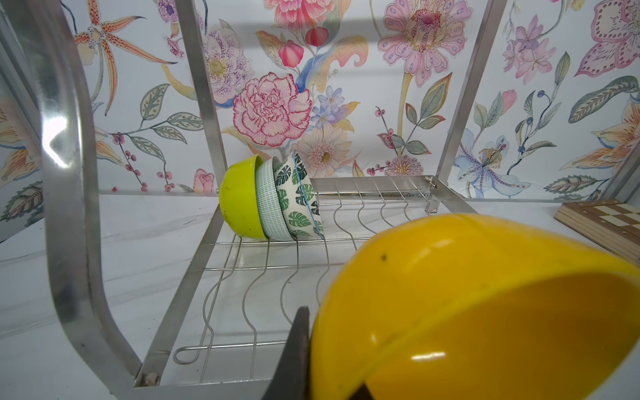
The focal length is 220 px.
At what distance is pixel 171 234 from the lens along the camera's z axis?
1.231ft

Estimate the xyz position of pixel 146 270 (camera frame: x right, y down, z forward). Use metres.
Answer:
(-0.236, 0.098, 0.311)

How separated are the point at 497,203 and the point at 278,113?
1.590 feet

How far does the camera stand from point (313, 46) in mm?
401

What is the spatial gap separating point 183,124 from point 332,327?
20.23 inches

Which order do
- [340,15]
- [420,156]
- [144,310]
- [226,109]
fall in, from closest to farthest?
1. [144,310]
2. [340,15]
3. [226,109]
4. [420,156]

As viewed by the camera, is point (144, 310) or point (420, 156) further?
point (420, 156)

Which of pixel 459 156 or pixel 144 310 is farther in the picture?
pixel 459 156

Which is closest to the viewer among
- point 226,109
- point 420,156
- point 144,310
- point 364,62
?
point 144,310

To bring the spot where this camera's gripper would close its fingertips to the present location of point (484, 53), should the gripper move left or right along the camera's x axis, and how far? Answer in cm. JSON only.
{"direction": "right", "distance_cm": 22.8}

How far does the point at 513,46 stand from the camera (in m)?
0.396

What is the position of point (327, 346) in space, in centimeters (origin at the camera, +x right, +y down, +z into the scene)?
(0.3, 3.8, 6.1)

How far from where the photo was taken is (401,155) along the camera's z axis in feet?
1.615

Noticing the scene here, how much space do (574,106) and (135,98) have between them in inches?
33.76

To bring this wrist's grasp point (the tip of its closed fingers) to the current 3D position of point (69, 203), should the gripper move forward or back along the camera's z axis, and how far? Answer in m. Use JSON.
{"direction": "forward", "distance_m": 0.022}

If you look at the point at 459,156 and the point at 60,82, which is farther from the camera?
the point at 459,156

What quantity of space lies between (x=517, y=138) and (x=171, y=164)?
2.461 ft

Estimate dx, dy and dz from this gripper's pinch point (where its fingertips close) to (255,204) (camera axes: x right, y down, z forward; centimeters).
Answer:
(-7.0, -4.1, 16.6)

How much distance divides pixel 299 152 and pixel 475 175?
404mm

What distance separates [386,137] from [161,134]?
471 mm

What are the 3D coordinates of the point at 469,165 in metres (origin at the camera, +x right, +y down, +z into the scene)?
(0.342, -0.062, 0.503)

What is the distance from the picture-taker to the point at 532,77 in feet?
1.373

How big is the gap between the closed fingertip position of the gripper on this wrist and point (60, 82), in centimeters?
16.6

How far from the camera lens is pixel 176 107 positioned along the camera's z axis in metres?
0.446

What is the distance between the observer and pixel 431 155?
49.3cm

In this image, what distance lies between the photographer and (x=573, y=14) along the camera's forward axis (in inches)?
14.62

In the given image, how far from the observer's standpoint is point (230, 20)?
15.06 inches
